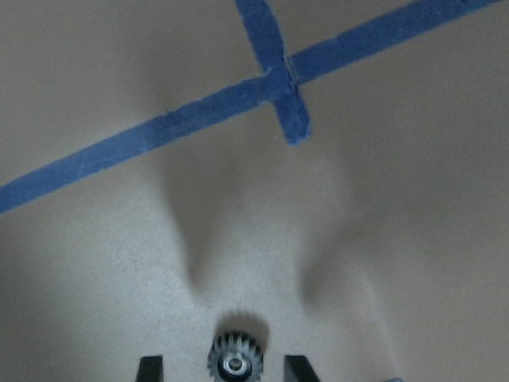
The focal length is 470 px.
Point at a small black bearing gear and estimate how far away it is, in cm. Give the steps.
Location: (234, 365)
Endpoints: (208, 362), (262, 362)
Size in pixels = 262 − 208 = 54 px
Physical size ≈ 2.2 cm
Distance = focal length × physical size / size in pixels = 470 × 2.2 / 54 = 19.1 cm
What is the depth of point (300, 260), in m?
0.174
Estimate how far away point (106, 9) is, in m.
0.157
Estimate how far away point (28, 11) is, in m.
0.161
